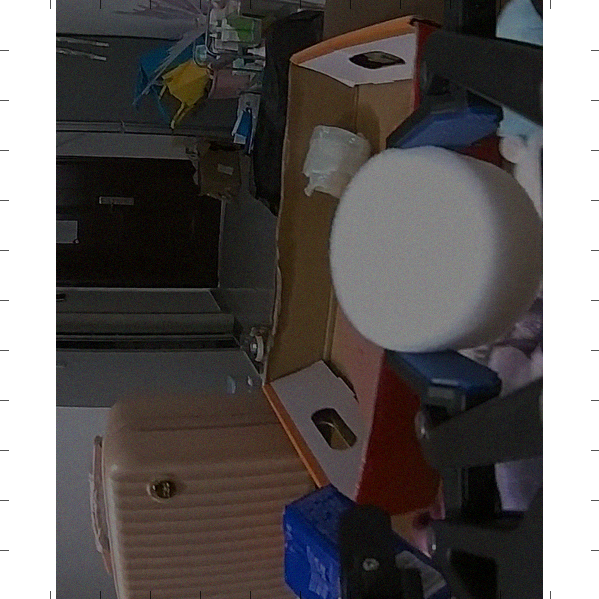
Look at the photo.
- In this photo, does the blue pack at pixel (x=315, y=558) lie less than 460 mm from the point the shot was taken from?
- Yep
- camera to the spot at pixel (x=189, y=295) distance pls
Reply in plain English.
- 4902 mm from the camera.
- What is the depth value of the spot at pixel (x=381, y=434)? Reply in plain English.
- 330 mm, roughly.
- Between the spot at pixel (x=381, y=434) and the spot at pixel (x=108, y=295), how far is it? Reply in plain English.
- 4602 mm
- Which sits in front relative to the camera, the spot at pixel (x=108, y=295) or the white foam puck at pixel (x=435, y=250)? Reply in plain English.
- The nearer one is the white foam puck at pixel (x=435, y=250).
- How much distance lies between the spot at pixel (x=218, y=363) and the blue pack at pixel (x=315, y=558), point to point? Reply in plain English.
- About 3396 mm apart.
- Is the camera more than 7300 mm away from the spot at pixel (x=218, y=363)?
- Nope
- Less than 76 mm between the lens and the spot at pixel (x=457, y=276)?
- Nope
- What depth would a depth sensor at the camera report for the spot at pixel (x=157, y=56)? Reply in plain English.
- Roughly 2343 mm from the viewpoint.
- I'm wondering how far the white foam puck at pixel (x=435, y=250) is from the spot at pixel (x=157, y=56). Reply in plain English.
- ~2615 mm
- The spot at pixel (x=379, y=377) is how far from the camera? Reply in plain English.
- Its depth is about 315 mm.
